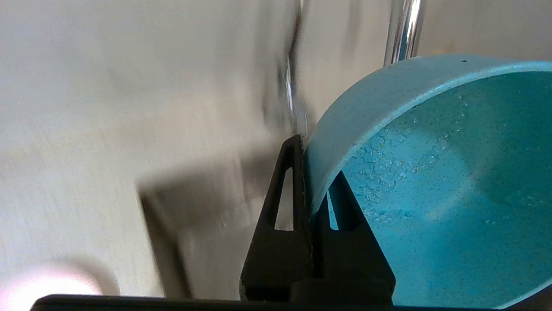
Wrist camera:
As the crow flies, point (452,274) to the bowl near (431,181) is 5 centimetres.
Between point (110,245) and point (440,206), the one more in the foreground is point (440,206).
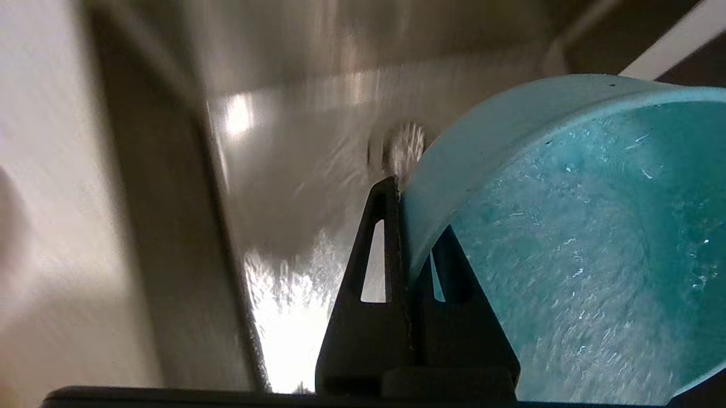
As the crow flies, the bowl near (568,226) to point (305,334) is 33 centimetres.
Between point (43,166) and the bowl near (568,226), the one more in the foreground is the bowl near (568,226).
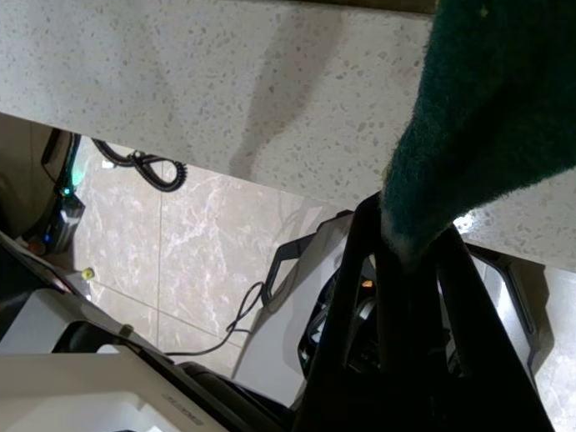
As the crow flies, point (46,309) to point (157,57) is 26 centimetres.
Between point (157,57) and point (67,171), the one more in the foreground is point (157,57).
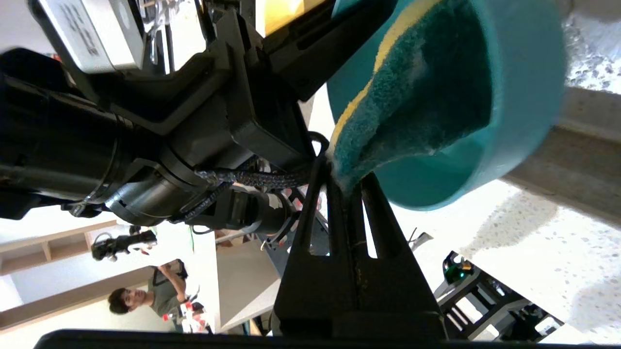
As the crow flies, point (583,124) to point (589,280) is 22 centimetres.
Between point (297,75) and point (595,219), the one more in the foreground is point (297,75).
